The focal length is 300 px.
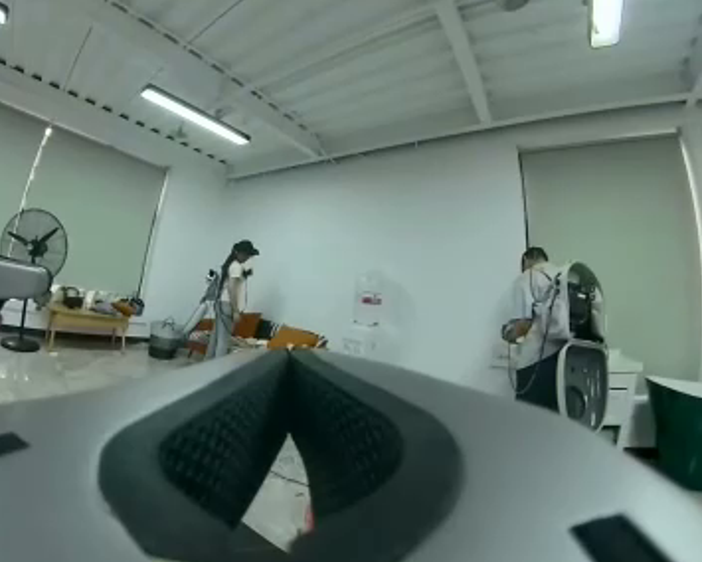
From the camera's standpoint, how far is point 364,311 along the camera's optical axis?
2.703 meters

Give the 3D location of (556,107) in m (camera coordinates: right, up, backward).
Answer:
(1.769, 1.298, -2.007)

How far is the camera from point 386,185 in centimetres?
298.2

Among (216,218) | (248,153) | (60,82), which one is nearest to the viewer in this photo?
(60,82)

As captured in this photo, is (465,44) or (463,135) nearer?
(465,44)

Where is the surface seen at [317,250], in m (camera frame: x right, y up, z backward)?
(-0.375, 0.339, -3.356)

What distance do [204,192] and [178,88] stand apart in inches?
77.39

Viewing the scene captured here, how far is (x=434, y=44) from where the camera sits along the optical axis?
64.84 inches

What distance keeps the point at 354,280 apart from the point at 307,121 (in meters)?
1.743

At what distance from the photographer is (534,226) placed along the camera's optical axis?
7.761ft

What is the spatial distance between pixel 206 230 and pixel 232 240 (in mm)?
452

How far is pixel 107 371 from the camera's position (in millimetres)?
2228

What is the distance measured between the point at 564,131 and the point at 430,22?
1575 millimetres

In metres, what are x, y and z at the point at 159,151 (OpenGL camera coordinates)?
(-2.597, 1.678, -3.240)

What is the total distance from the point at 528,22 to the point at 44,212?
426.5 centimetres

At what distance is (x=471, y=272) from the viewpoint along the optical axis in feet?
8.377

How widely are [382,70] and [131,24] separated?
1965mm

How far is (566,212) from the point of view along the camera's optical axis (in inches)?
88.27

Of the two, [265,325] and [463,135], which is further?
[265,325]

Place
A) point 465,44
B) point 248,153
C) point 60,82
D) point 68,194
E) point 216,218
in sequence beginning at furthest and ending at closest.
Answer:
point 216,218 → point 248,153 → point 68,194 → point 60,82 → point 465,44

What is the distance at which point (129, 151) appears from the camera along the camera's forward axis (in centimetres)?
290.4

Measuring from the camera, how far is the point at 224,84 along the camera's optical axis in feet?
6.597
